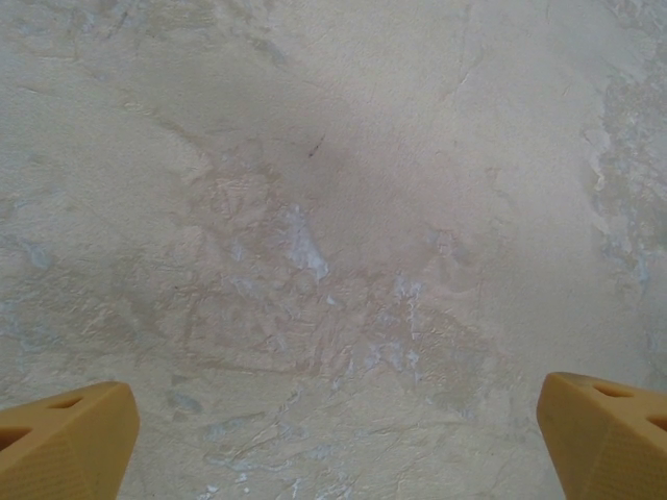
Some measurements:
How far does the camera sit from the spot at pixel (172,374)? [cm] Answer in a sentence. From the viewpoint of this photo, the spot at pixel (172,374) is 15.2 centimetres away.
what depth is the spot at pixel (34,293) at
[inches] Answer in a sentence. The spot at pixel (34,293) has a depth from the camera of 5.6 inches.
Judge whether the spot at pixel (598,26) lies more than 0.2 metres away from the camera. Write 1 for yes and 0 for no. 1
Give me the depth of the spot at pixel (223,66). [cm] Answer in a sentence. In camera coordinates, the spot at pixel (223,66) has a depth of 18.9 centimetres.
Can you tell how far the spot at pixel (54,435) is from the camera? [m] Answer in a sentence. The spot at pixel (54,435) lies at roughly 0.072 metres from the camera.
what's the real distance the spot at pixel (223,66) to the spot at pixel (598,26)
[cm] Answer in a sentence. A straight line from the spot at pixel (223,66) to the spot at pixel (598,26) would be 29.4 centimetres long.
